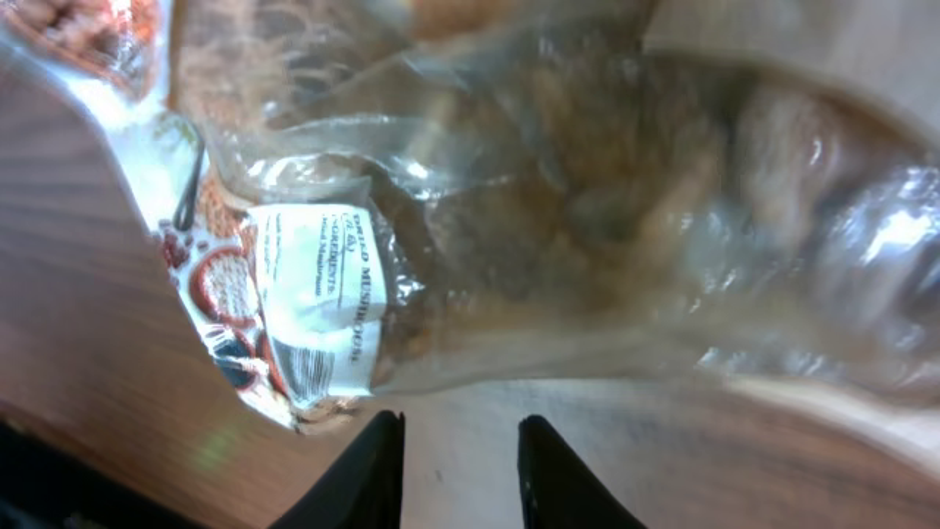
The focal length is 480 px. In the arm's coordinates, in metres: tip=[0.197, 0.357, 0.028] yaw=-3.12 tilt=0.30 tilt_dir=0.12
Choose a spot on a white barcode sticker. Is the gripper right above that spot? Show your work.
White barcode sticker: at (317, 265)
Spot straight below the gripper: (503, 343)
Error right in the image ≈ -0.035 m
Error up in the image ≈ 0.027 m
Image right, in the arm's axes = (cos(yaw), sin(yaw)) = (cos(-3.12), sin(-3.12)) = (-1.000, -0.022)
Image up, in the arm's axes = (-sin(yaw), cos(yaw)) = (0.022, -1.000)
Move = error right × image right + error up × image up = -0.035 × (-1.000, -0.022) + 0.027 × (0.022, -1.000) = (0.036, -0.026) m
New position = tip + move = (0.197, 0.357) + (0.036, -0.026) = (0.233, 0.331) m
Distance to move = √(0.036² + (-0.026)²) = 0.044 m
Lined up (within 0.02 m)? 0.044 ≥ 0.02, so no
